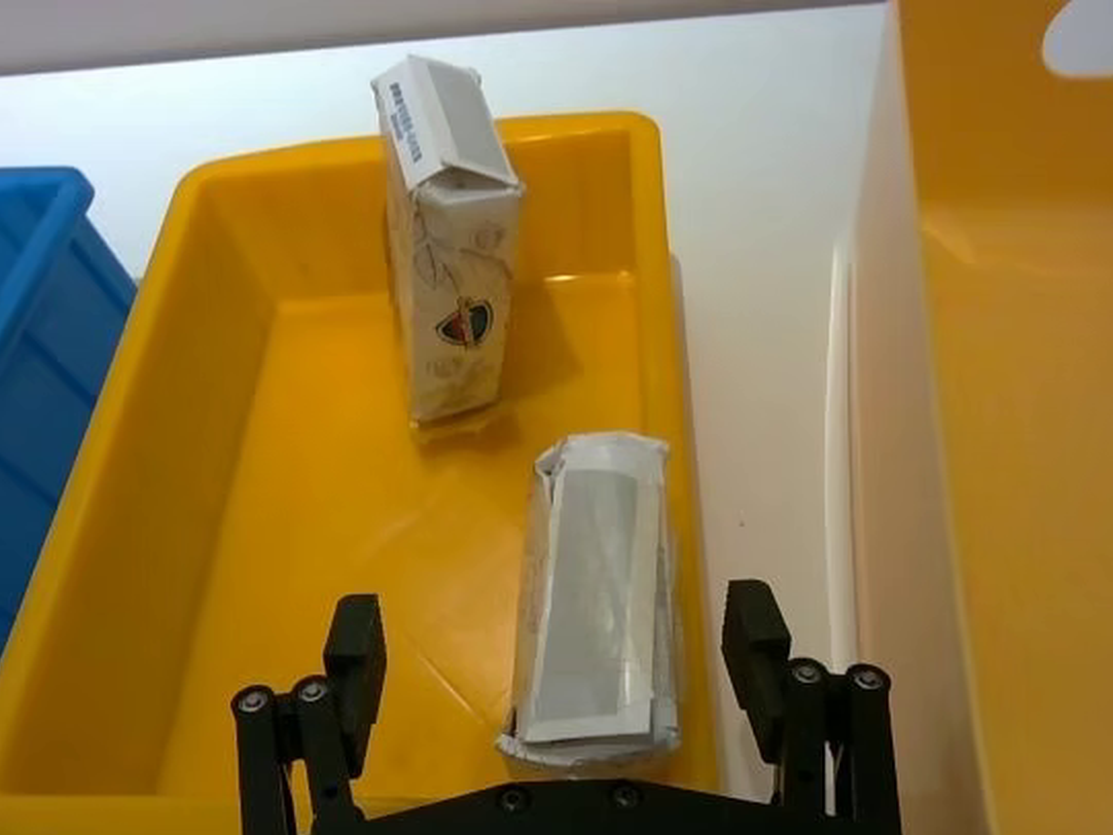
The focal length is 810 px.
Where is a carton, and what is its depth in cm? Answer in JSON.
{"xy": [451, 184], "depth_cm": 22.4}
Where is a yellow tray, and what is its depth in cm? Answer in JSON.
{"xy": [256, 484], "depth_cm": 30.5}
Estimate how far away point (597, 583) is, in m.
0.15
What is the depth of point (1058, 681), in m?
0.23
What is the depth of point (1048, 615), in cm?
24.4
